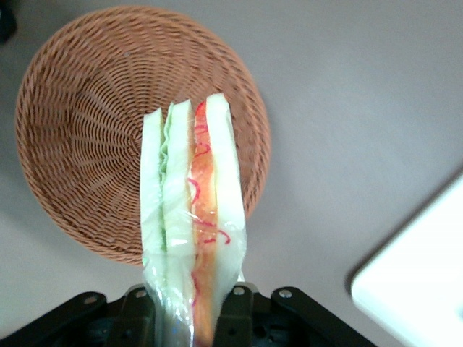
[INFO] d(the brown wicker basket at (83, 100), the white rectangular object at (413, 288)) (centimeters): 50.8
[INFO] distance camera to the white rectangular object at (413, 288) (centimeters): 38.9
